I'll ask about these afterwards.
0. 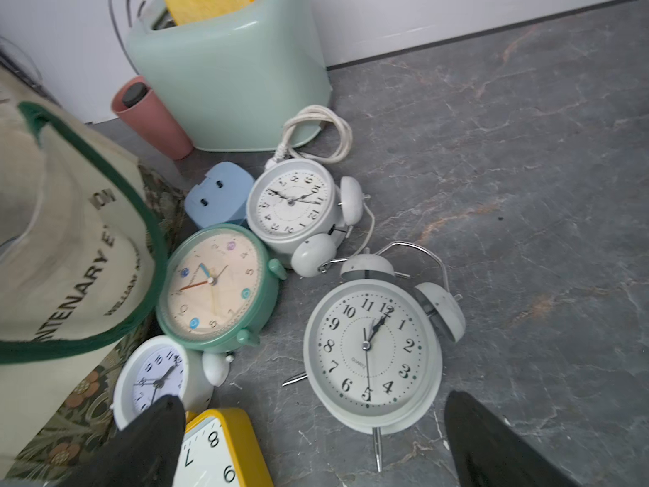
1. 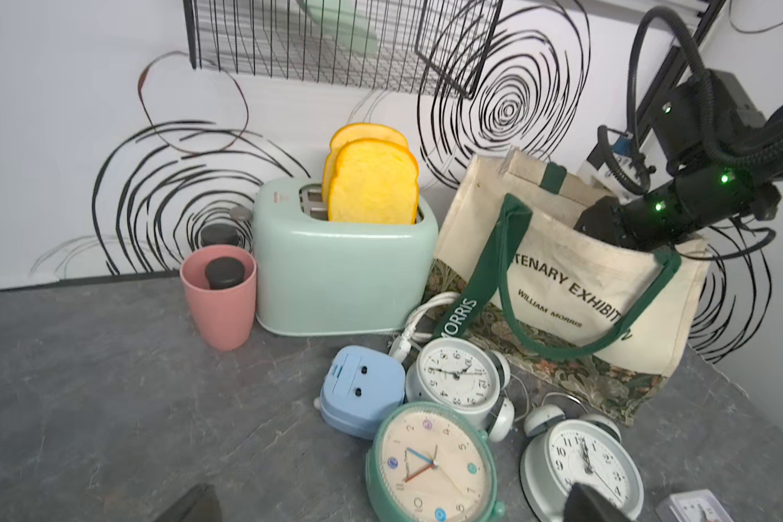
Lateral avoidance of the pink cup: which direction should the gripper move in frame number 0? right
